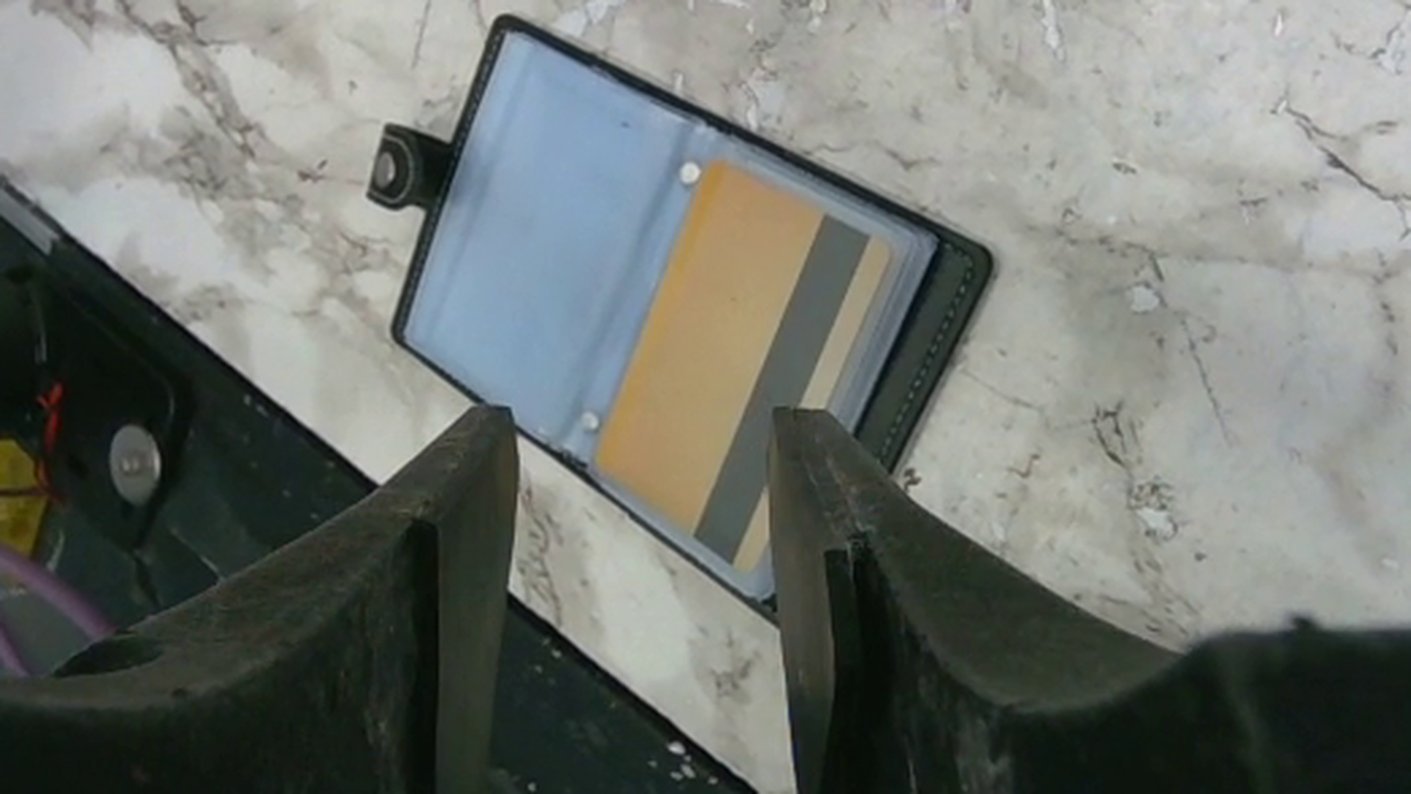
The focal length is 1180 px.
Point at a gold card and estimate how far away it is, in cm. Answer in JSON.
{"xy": [773, 266], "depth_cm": 27.4}
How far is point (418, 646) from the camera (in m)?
0.09
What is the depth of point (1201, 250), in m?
0.23
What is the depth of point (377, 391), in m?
0.36
